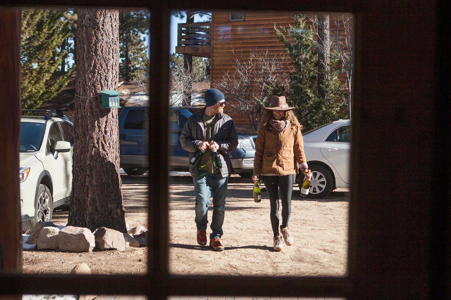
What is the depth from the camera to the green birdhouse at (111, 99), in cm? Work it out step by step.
Edge pixels: (100, 93), (120, 93)
Real size across the view: about 22.1 cm
Size in the image = 120 - 100 = 20 px
Focal length: about 820 px
Depth = focal length * real size / size in the image = 820 * 22.1 / 20 = 906.1 cm
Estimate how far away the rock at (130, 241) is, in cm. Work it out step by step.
Edge pixels: (125, 243), (139, 243)
Real size across the view: about 15.9 cm
Size in the image = 139 - 125 = 14 px
Depth = focal length * real size / size in the image = 820 * 15.9 / 14 = 931.3 cm
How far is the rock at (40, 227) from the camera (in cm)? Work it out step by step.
Edge pixels: (26, 243), (52, 222)
Real size across the view: about 36.3 cm
Size in the image = sqrt((52 - 26)^2 + (243 - 222)^2) = 33 px
Depth = focal length * real size / size in the image = 820 * 36.3 / 33 = 902.0 cm
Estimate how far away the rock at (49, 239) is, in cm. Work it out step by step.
Edge pixels: (48, 226), (48, 248)
Real size across the view: about 23.7 cm
Size in the image = 248 - 226 = 22 px
Depth = focal length * real size / size in the image = 820 * 23.7 / 22 = 883.4 cm
